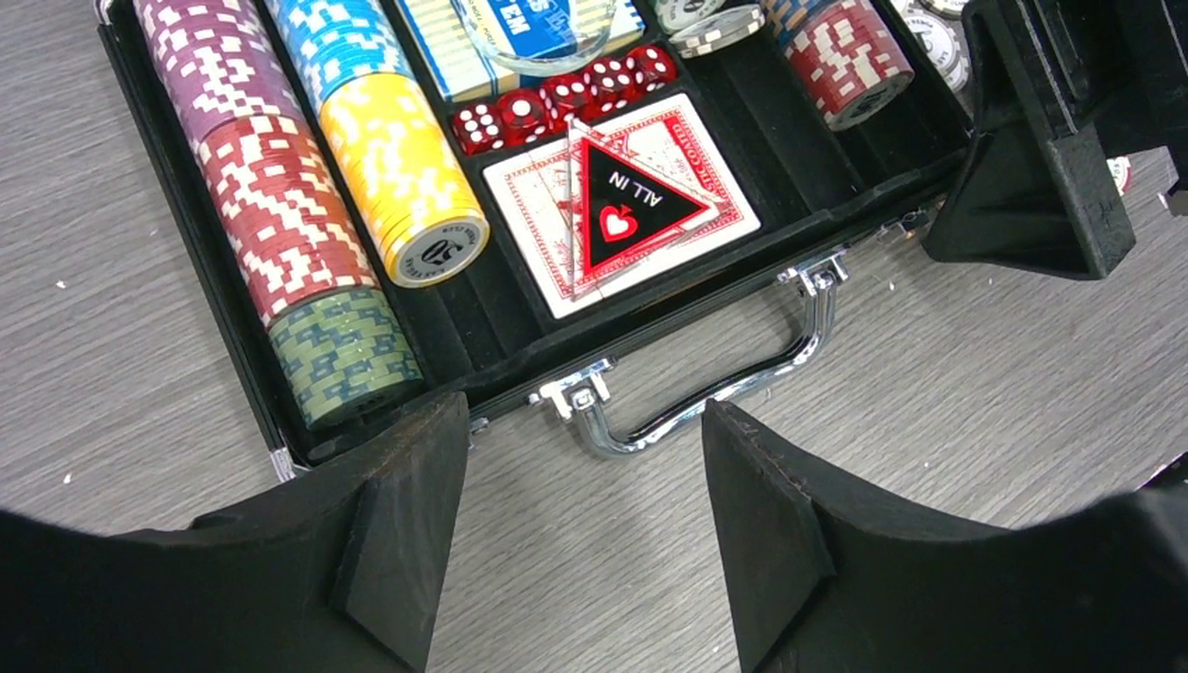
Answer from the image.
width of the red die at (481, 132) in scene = 0.02 meters
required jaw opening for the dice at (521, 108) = 0.02 meters
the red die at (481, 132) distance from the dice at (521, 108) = 0.02 meters
